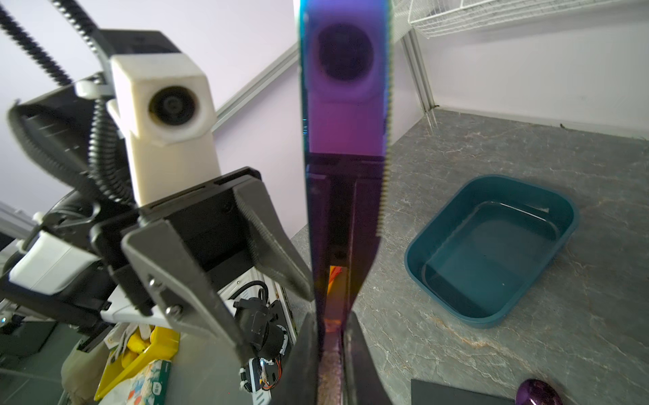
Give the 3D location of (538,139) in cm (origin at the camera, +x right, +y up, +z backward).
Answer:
(45.6, 11.2, -49.3)

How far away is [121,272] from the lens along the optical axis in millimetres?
126

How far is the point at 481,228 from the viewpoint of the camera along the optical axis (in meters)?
0.44

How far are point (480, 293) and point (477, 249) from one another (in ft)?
0.25

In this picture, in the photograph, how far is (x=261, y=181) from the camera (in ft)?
0.53

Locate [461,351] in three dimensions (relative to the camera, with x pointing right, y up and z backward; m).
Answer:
(0.201, -0.221, -0.344)

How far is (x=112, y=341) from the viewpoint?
68.0cm

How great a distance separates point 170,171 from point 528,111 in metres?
0.73

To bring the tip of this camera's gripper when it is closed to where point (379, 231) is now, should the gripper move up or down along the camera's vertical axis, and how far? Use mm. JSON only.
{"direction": "up", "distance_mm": 41}

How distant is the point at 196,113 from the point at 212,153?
0.126 feet

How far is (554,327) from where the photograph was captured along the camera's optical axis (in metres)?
0.31

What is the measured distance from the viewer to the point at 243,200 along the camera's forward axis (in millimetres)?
146

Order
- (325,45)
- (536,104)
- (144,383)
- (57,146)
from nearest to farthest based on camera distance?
(325,45)
(57,146)
(536,104)
(144,383)

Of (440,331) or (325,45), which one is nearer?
(325,45)

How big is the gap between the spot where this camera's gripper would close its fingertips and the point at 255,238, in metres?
0.08

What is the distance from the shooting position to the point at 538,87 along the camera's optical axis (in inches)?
19.70

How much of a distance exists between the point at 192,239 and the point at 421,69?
81.5 cm

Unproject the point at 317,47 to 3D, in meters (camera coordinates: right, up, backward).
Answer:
(-0.002, 0.028, -0.046)

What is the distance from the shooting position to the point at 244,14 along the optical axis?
519 mm

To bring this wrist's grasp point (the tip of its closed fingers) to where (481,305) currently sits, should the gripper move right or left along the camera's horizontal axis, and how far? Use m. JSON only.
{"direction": "right", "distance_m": 0.244}

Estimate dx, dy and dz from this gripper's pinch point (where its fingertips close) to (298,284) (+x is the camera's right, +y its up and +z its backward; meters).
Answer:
(-0.016, 0.003, -0.035)

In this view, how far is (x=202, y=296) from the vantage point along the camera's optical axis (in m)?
0.10

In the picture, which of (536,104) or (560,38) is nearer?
(560,38)

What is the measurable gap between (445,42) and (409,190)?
0.40 metres

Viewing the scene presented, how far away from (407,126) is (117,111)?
0.81 m

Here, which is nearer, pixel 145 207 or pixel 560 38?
pixel 145 207

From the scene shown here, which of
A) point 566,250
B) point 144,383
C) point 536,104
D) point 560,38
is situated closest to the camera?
point 566,250
